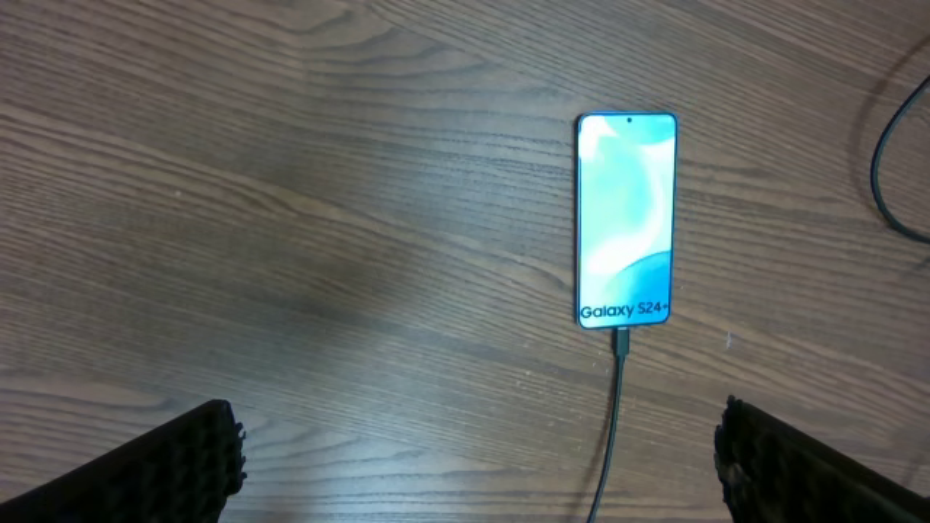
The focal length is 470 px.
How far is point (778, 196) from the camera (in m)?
0.371
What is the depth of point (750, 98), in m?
0.354
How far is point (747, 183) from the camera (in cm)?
36.5
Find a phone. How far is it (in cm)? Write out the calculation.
Pixel: (628, 140)
Endpoints: (627, 112), (627, 326)
Span in the image = 326 - 112 = 214 px
Actual span: about 15.7 cm
Depth = focal length * actual span / span in the image = 470 * 15.7 / 214 = 34.5 cm
